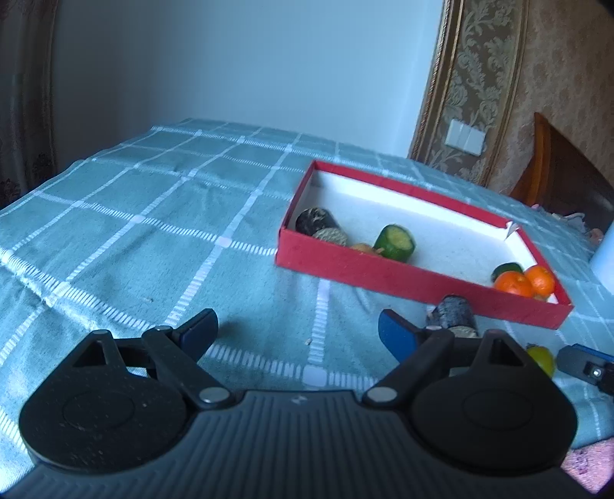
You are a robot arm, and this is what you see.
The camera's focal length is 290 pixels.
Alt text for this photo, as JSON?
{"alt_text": "A black gripper in front of a shallow tray holding a few small items, on a patterned cloth in a room."}
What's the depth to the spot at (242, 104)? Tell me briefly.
Approximately 75.5 centimeters.
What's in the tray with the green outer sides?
The tray's outer sides are red, not green, and it holds some dark and green lumpy items and orange round ones.
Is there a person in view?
No, nobody is visible in the photo.
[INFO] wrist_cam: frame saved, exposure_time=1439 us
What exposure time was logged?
The logged exposure time was 1439 us.
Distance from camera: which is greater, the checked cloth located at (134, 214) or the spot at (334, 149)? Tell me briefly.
the spot at (334, 149)
